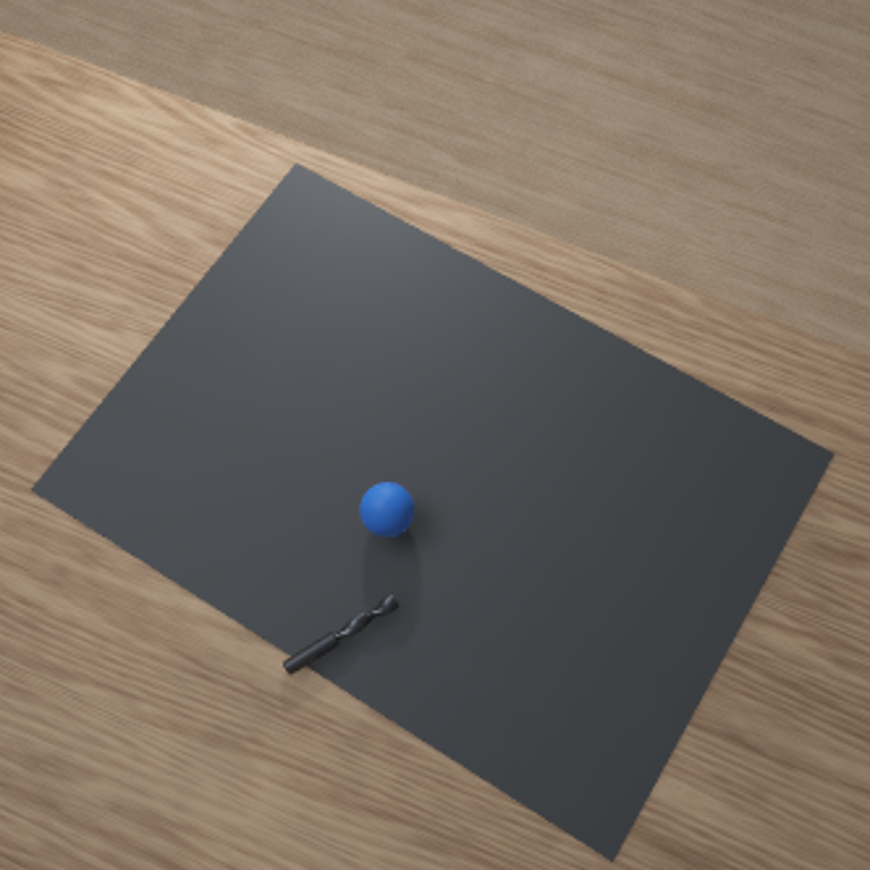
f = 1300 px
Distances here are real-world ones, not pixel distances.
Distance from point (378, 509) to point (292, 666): 125 millimetres
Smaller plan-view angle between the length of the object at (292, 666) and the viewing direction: 60°
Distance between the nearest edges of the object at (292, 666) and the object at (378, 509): 41 millimetres
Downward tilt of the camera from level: 67°
